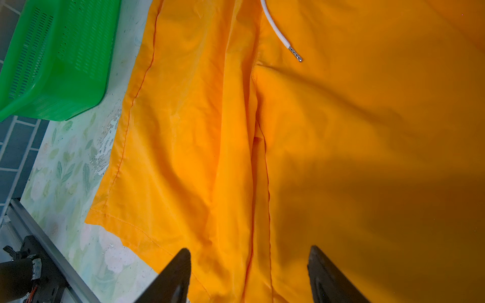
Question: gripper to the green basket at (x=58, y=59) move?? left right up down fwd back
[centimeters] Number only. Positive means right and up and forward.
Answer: [-31.8, 9.7, 27.5]

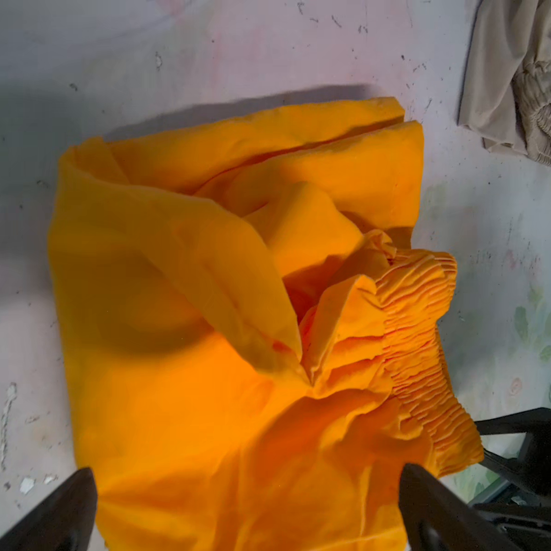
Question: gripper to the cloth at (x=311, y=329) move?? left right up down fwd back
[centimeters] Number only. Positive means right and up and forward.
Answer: [3.4, 0.3, 7.1]

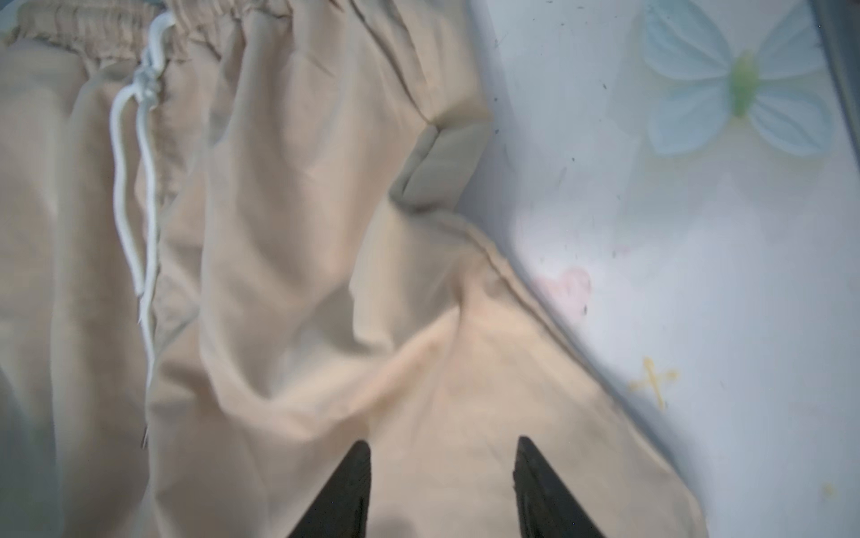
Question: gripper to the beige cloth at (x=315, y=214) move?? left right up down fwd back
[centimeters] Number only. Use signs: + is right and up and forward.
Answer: [-6.8, 4.0, 11.2]

